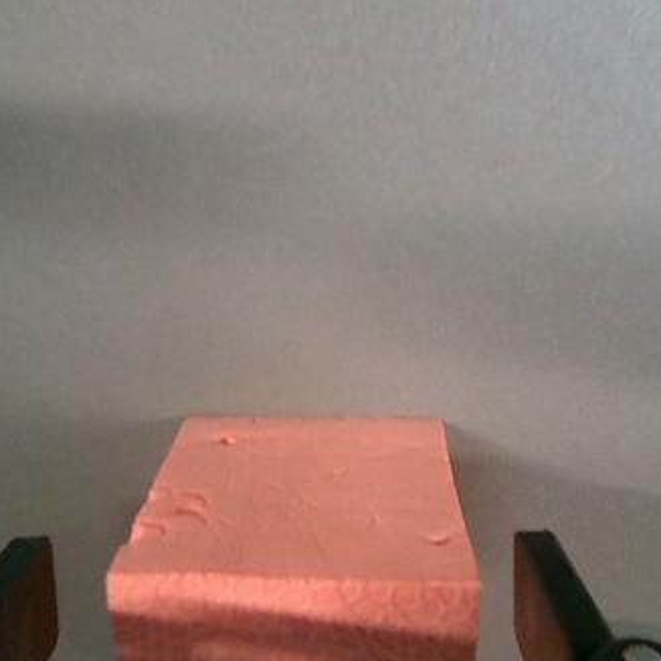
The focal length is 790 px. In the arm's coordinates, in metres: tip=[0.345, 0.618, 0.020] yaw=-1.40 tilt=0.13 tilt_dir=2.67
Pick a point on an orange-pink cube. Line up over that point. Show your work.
Orange-pink cube: at (294, 571)
Going straight down, the gripper lands at: (286, 544)
Offset right in the image: about 0.006 m
Offset up in the image: about 0.018 m, ignoring height (the point only appears below the landing spot because of the viewpoint)
Image right, in the arm's axes = (cos(yaw), sin(yaw)) = (cos(-1.40), sin(-1.40)) = (0.170, -0.985)
Image up, in the arm's axes = (-sin(yaw), cos(yaw)) = (0.985, 0.170)
Move = offset right * image right + offset up * image up = 0.006 * (0.170, -0.985) + 0.018 * (0.985, 0.170) = (0.019, -0.003) m
New position = tip + move = (0.345, 0.618) + (0.019, -0.003) = (0.364, 0.615) m
Distance to move = sqrt(0.019^2 + (-0.003)^2) = 0.019 m
Lined up already (within 0.02 m)? 0.019 < 0.02, so yes
